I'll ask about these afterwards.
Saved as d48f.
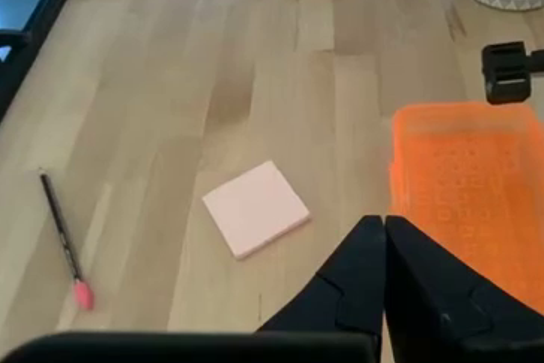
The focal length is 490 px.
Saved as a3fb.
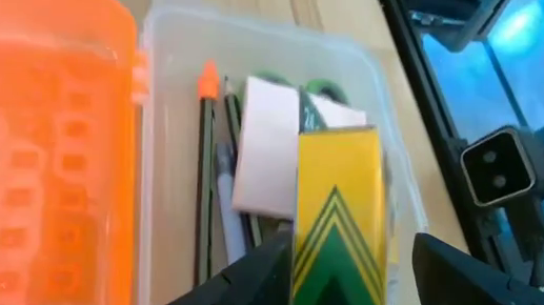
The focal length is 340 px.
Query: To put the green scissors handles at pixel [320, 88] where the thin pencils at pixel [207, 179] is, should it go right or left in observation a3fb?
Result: Left
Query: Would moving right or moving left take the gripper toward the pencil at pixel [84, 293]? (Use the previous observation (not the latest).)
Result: Left
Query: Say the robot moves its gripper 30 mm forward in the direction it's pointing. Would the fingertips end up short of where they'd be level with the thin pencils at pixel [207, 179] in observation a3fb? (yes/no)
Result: Yes
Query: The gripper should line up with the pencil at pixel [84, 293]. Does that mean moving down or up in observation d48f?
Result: Down
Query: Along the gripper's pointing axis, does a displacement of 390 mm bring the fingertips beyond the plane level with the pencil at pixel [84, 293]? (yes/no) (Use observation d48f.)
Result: Yes
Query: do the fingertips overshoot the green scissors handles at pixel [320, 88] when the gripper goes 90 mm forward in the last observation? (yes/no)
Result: No
